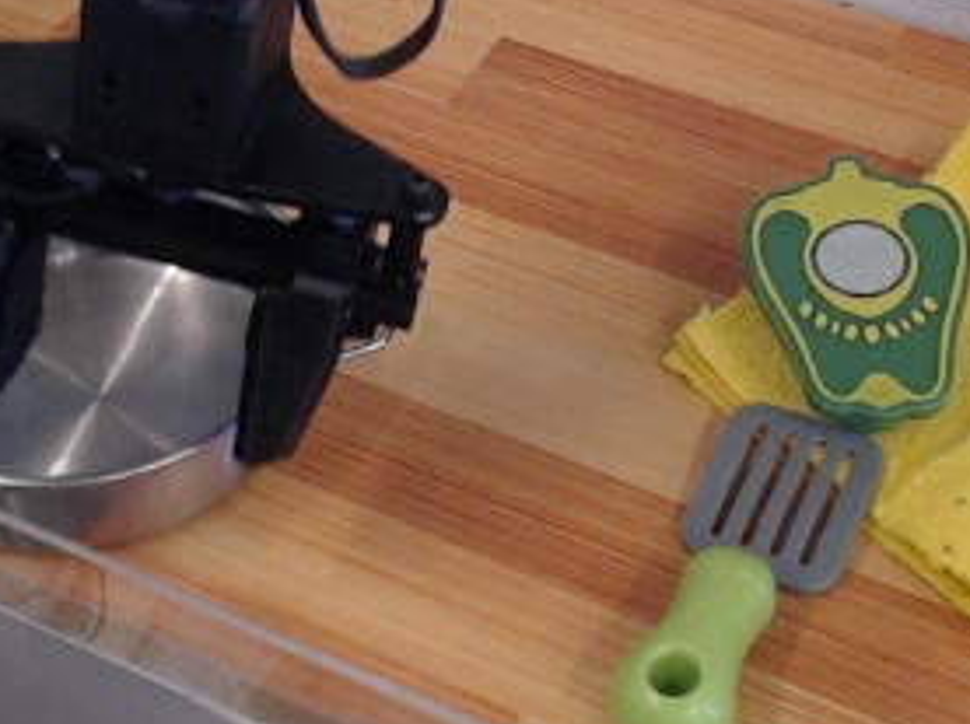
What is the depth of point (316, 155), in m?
0.378
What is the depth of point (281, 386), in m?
0.392
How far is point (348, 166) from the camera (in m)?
0.377
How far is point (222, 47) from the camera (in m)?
0.350
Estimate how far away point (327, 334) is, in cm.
38.1
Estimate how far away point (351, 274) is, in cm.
37.8
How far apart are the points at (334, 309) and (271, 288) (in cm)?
1.3
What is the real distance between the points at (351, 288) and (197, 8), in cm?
5.9
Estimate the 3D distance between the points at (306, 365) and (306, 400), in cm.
0.9
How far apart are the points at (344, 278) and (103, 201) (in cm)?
4.7
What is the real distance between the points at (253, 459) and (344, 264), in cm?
5.1
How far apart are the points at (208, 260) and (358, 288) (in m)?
0.028
